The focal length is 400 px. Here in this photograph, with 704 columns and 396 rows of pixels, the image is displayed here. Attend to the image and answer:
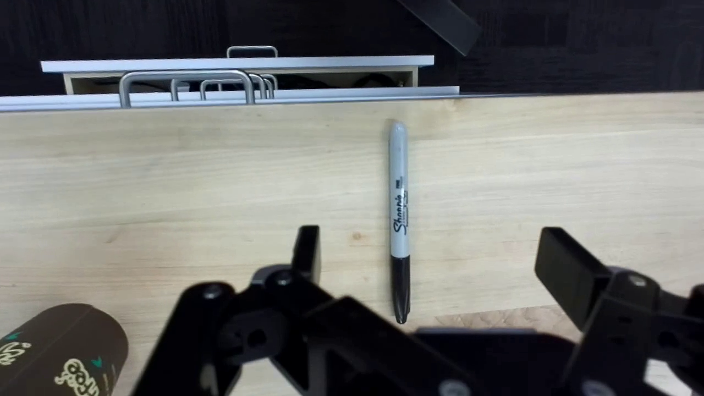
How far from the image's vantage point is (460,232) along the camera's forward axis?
0.905ft

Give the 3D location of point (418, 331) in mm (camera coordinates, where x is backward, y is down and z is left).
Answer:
(-284, 94, -45)

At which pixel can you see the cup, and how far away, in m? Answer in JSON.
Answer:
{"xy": [63, 351], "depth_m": 0.206}

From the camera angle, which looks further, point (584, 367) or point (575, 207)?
point (575, 207)

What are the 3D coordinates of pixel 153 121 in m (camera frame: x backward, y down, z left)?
(-0.231, -0.044, 0.115)

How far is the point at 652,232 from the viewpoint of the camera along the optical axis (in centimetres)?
29.6

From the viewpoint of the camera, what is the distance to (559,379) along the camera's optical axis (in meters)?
0.08

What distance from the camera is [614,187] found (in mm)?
282

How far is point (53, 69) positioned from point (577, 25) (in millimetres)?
1268

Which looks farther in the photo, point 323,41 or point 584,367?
point 323,41

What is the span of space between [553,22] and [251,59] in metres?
0.84

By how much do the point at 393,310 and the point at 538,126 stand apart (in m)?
0.16

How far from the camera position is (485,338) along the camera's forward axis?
0.312 ft

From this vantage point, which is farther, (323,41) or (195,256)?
(323,41)

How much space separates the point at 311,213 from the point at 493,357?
0.18m

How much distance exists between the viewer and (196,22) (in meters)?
0.99

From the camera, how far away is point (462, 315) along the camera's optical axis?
0.962ft

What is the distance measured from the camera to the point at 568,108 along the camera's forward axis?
263 millimetres
